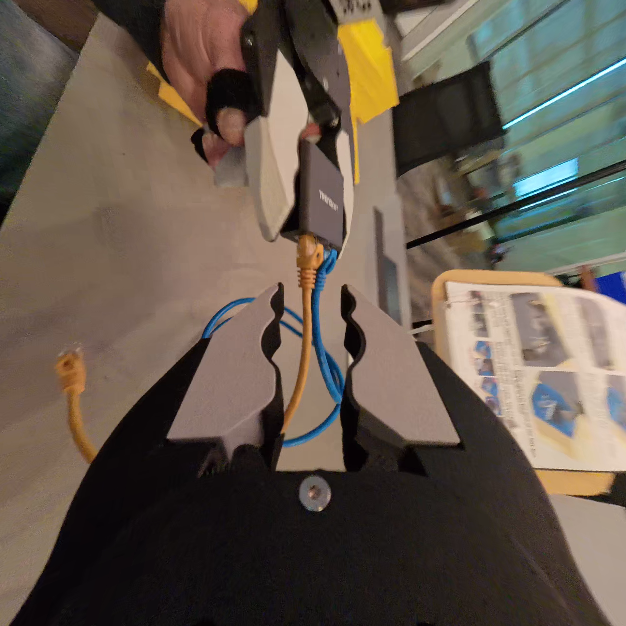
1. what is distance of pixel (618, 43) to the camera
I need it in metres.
4.0m.
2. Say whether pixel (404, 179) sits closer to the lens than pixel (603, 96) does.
Yes.
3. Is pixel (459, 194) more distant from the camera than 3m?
Yes.
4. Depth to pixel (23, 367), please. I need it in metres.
0.2m.
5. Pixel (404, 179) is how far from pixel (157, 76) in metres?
3.3m.
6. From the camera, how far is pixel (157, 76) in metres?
0.3m.
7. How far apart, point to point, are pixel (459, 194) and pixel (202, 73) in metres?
5.8m.
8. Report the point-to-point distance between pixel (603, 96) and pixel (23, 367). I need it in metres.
7.7m.
